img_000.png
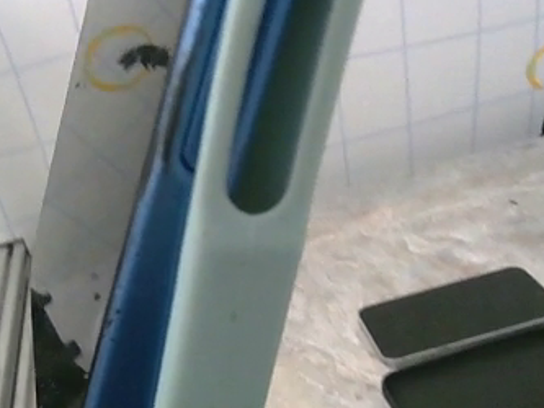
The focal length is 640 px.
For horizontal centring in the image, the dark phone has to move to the left.
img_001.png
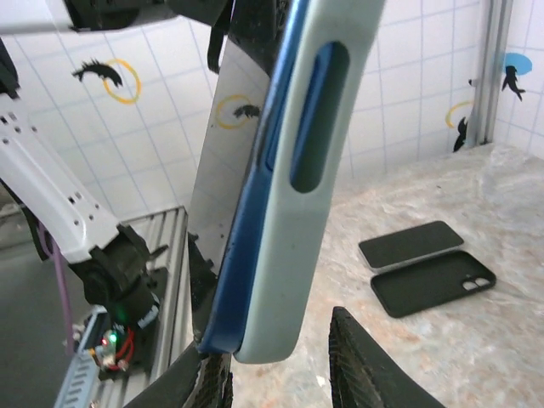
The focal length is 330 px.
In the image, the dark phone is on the right.
